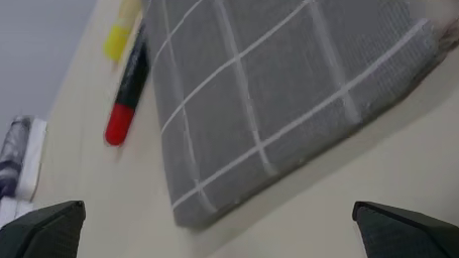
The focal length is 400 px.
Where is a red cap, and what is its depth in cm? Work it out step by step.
Location: (121, 114)
Endpoints: (111, 145), (125, 106)
Size in the image = √((125 - 111)² + (145 - 106)²) = 41 px
Physical size ≈ 3.2 cm
Distance = focal length · physical size / size in the image = 400 · 3.2 / 41 = 31.2 cm
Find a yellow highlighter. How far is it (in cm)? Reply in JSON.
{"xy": [117, 43], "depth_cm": 39.9}
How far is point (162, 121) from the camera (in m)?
0.19
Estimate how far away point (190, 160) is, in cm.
16.9
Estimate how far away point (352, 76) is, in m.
0.11
